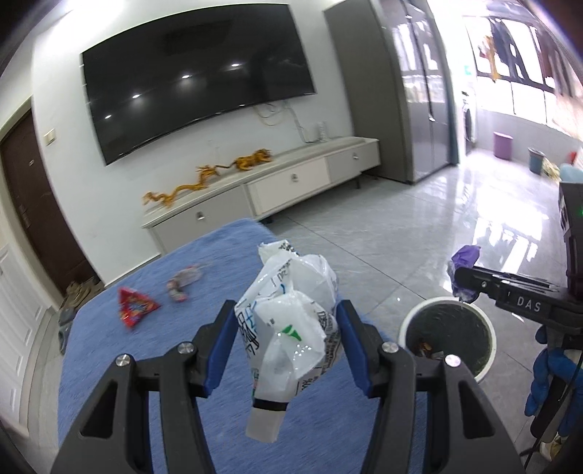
the spot at x=271, y=179 or the spot at x=191, y=206 in front: The spot at x=191, y=206.
the spot at x=151, y=221 depth from viewpoint: 105 cm.
the spot at x=250, y=179 depth value: 126 cm.
less depth (the spot at x=134, y=210 vs the spot at x=339, y=92): The spot at x=134, y=210.
camera range to the spot at x=310, y=317: 10 cm.
d(the spot at x=151, y=221, the spot at x=250, y=179): 62 cm.
